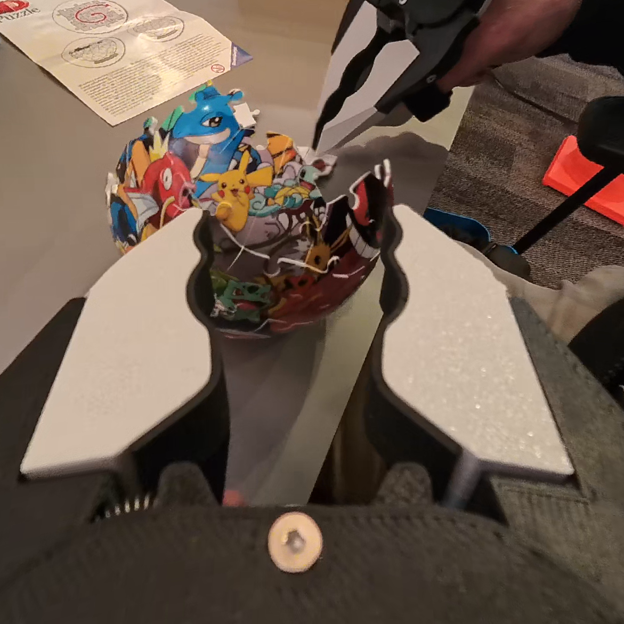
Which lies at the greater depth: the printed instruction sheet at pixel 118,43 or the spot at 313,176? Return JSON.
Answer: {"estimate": "printed instruction sheet at pixel 118,43"}
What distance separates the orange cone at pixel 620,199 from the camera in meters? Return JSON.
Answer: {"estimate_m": 1.339}
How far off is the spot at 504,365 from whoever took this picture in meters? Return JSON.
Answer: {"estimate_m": 0.079}
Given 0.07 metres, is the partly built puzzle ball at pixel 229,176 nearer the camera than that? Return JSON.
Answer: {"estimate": false}
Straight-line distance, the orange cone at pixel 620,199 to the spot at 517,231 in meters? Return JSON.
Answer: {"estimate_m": 0.378}
